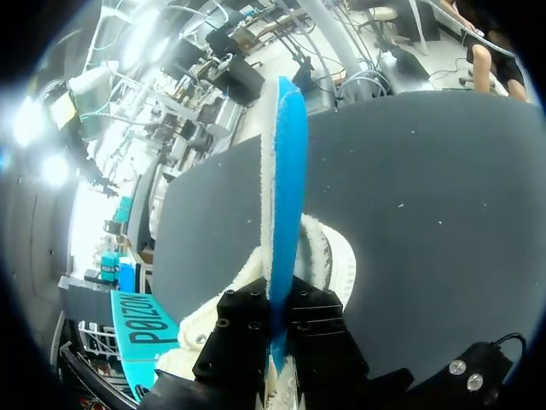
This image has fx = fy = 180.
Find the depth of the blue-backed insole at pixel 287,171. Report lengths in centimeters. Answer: 6.4 centimeters
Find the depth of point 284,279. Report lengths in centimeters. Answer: 7.9 centimeters
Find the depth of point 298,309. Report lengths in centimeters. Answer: 7.4 centimeters
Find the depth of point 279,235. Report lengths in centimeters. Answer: 7.1 centimeters
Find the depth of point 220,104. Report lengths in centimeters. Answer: 169.3 centimeters
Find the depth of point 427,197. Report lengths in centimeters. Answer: 11.1 centimeters
